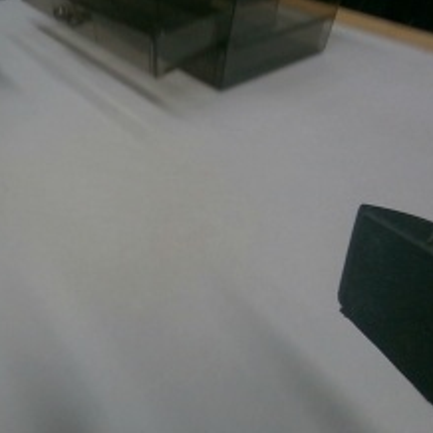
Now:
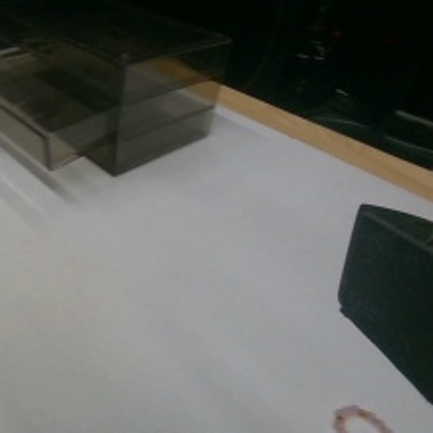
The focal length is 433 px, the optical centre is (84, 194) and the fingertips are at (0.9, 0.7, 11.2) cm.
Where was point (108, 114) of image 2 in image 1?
[217, 21]
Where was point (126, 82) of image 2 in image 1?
out of view
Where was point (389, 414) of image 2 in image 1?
out of view
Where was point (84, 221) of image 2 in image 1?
[190, 133]
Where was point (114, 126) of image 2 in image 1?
[225, 32]
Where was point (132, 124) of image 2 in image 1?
[243, 32]
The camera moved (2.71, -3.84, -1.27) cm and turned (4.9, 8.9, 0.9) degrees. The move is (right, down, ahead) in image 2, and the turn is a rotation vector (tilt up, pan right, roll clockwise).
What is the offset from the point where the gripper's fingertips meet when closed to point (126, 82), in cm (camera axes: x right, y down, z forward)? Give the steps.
Same point in image 1: out of view, so can't triangulate
Depth ≈ 33.4 cm
Right of the camera = (x - centre x) * depth / focal length = (126 - 84) * 33.4 / 433 = 3.2 cm
Down from the camera = (y - centre y) * depth / focal length = (82 - 194) * 33.4 / 433 = -8.6 cm
From the fingertips = (right, down, depth) - fingertips = (3.2, -8.6, 33.4) - (0.9, 0.7, 11.2) = (2.3, -9.3, 22.2) cm
Would the fingertips close on that exact spot? no
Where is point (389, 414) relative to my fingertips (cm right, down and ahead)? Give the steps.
Same point in image 1: out of view, so can't triangulate
Depth ≈ 22.0 cm
Right of the camera ≈ 15.7 cm
Down from the camera ≈ 11.3 cm
From the fingertips = (right, down, depth) - fingertips = (15.7, 11.3, 22.0) - (0.9, 0.7, 11.2) = (14.8, 10.6, 10.8) cm
Would the fingertips close on that exact spot? no
